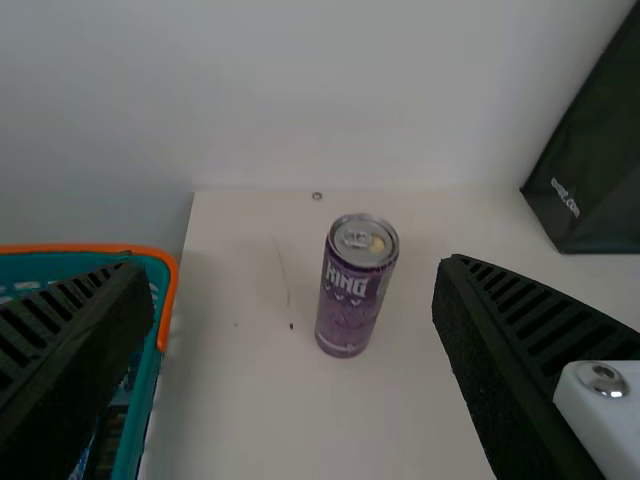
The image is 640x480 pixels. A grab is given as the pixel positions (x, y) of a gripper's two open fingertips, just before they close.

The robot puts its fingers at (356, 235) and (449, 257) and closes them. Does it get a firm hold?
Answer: No

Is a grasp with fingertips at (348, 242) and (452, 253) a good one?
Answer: No

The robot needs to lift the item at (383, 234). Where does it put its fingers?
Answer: [[312, 253], [405, 275]]

